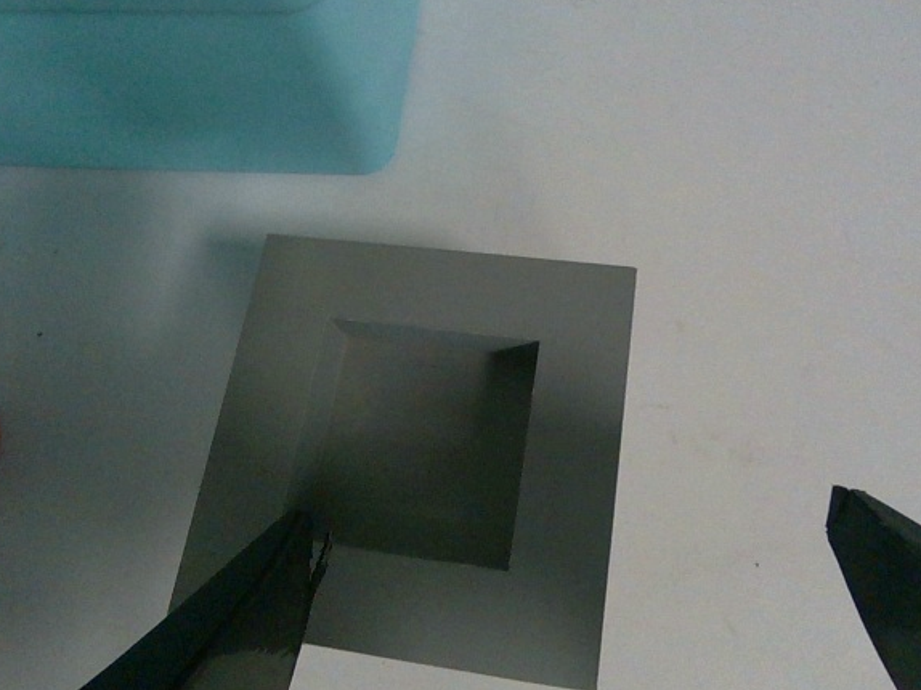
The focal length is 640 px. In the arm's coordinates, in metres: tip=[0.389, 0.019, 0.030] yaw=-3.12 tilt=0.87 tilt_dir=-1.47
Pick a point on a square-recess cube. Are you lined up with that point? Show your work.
Square-recess cube: at (583, 458)
Going straight down, the gripper lands at: (545, 531)
Offset right in the image: about 0.008 m
Offset up in the image: about 0.015 m
Image right, in the arm's axes = (cos(yaw), sin(yaw)) = (cos(-3.12), sin(-3.12)) = (-1.000, -0.022)
Image up, in the arm's axes = (-sin(yaw), cos(yaw)) = (0.022, -1.000)
Move = offset right * image right + offset up * image up = 0.008 * (-1.000, -0.022) + 0.015 * (0.022, -1.000) = (-0.008, -0.015) m
New position = tip + move = (0.389, 0.019) + (-0.008, -0.015) = (0.381, 0.004) m
Distance to move = sqrt((-0.008)^2 + (-0.015)^2) = 0.017 m
Lined up (within 0.02 m)? 0.017 < 0.02, so yes
